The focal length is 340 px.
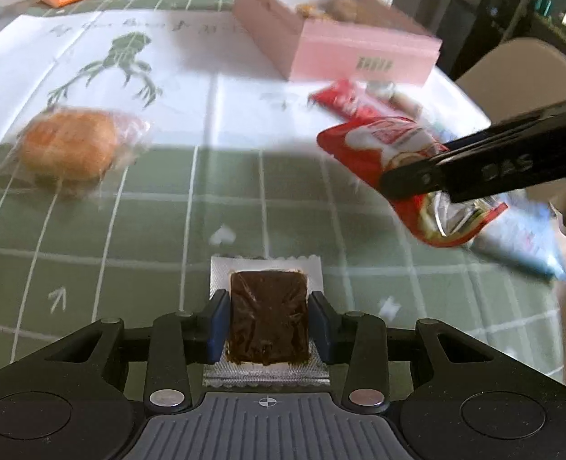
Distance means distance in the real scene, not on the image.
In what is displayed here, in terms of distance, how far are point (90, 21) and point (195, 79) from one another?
233 mm

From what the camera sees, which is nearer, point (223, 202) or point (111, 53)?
point (223, 202)

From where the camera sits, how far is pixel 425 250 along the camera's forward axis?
22.6cm

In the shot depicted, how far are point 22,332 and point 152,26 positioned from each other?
1.226 feet

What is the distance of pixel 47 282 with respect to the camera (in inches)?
6.21

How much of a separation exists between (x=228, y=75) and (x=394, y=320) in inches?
10.23

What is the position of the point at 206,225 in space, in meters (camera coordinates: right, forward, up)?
(-0.047, 0.203, 0.003)

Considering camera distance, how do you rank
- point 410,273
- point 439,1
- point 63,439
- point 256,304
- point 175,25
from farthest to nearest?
point 439,1, point 175,25, point 410,273, point 256,304, point 63,439

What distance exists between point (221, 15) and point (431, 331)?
18.20 inches

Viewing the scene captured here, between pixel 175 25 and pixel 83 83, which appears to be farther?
pixel 175 25

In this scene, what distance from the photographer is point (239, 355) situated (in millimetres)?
137

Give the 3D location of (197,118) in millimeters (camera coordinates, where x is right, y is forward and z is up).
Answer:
(-69, 256, 90)

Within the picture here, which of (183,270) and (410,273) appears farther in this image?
(410,273)

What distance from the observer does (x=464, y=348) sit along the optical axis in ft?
0.253

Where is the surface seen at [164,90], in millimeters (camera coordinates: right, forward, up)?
(-106, 271, 125)

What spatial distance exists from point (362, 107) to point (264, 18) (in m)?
0.153

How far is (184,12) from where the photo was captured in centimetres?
38.4

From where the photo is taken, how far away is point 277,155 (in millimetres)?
249

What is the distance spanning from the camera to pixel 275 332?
14.1cm

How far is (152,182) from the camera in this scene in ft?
0.698

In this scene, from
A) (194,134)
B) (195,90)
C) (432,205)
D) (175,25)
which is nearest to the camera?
(432,205)

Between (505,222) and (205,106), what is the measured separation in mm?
267

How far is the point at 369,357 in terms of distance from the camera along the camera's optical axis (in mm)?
76
